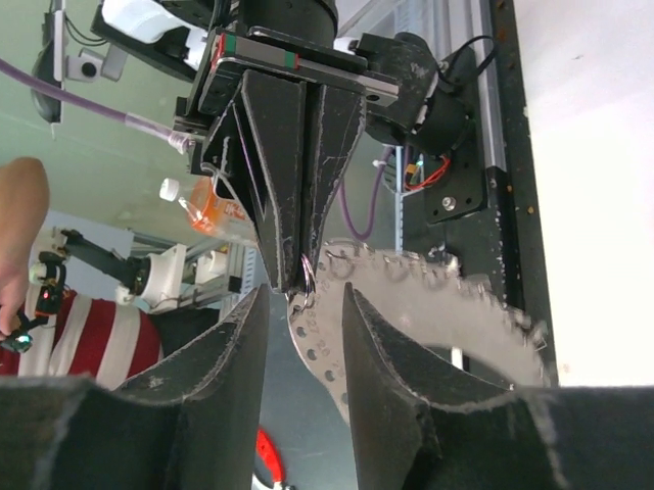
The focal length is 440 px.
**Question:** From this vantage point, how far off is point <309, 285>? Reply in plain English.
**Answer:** The range from the camera to point <309, 285> is 153 mm.

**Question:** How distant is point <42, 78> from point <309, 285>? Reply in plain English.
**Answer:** A string stretched from point <309, 285> to point <42, 78> would measure 545 mm.

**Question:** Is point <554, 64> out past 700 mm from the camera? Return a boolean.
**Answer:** False

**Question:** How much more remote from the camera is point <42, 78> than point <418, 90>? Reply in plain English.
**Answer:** The difference in camera distance, point <42, 78> minus point <418, 90>, is 129 mm.

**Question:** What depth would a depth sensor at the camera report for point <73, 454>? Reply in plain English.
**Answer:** Point <73, 454> appears at a camera distance of 30 mm.

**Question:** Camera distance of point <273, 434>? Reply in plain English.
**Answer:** In this image, the depth of point <273, 434> is roughly 605 mm.

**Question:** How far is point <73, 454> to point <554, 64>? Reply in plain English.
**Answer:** Point <554, 64> lies at a distance from point <73, 454> of about 481 mm.

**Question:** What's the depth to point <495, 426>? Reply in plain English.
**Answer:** The z-distance from the camera to point <495, 426> is 37 mm.

